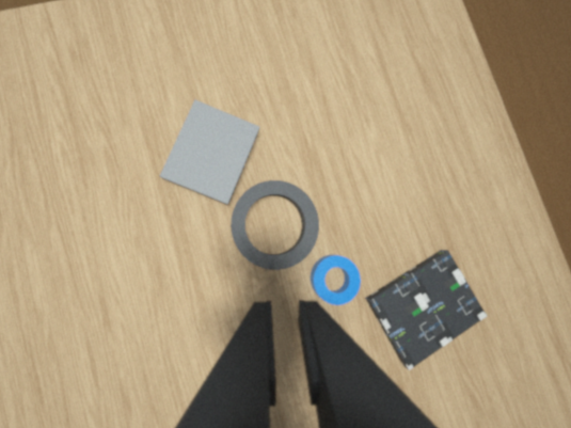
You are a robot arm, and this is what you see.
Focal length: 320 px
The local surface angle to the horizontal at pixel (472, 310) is 0°.
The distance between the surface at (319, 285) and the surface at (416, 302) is 130 millimeters.
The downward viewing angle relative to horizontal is 80°.
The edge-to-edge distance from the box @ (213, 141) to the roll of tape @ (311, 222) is 9 millimeters.
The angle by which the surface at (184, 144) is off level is 0°.
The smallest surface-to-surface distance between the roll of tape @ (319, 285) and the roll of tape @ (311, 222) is 19 millimeters.
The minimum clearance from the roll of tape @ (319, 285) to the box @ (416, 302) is 19 millimeters.
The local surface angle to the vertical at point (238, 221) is 90°.
